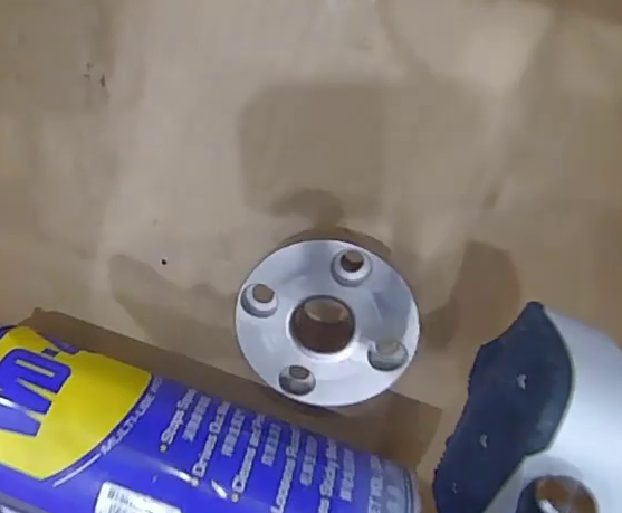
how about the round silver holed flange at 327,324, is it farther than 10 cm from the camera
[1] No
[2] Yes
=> 2
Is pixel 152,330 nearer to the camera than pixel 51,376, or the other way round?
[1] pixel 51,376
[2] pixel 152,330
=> 1
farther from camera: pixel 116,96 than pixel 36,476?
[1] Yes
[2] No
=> 1
